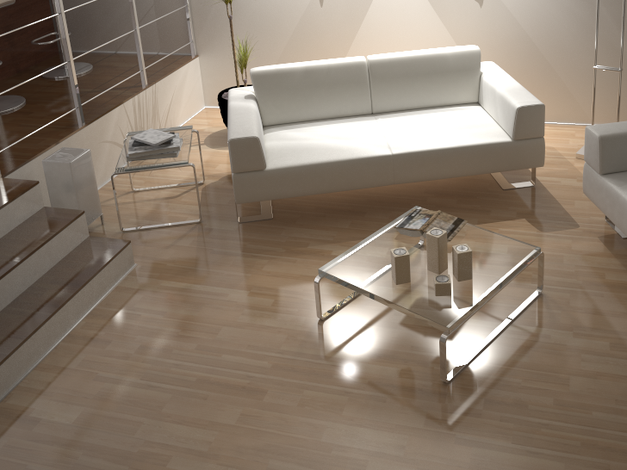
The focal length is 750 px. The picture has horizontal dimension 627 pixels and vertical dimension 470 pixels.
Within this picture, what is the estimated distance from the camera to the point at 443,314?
3087 millimetres

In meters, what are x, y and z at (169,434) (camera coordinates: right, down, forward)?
(-0.53, 0.72, 3.03)

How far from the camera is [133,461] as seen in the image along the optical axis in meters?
2.93

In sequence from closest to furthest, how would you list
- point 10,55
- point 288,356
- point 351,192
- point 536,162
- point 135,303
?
point 288,356, point 135,303, point 536,162, point 351,192, point 10,55

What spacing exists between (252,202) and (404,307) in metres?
1.71

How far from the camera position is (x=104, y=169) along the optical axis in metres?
5.01

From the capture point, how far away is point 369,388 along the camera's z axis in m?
3.14

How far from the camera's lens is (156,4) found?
19.3ft

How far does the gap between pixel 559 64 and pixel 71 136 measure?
3.28 m

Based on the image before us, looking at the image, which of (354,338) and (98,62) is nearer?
(354,338)

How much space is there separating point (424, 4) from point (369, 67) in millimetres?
953

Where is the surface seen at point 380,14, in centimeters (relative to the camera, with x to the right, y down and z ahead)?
(49, -160, 532)

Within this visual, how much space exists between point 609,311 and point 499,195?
3.86 feet

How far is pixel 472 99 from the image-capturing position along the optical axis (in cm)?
469

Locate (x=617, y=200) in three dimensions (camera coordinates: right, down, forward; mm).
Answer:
(1448, -161, 3578)

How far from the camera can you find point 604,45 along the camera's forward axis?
4921 mm

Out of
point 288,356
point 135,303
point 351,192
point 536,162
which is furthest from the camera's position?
point 351,192

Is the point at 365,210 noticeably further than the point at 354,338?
Yes

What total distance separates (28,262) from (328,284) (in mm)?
1419

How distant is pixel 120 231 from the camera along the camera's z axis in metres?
4.45

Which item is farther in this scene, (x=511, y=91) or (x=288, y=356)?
(x=511, y=91)

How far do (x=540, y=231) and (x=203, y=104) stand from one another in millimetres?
3170

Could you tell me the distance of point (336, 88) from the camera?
15.0 feet
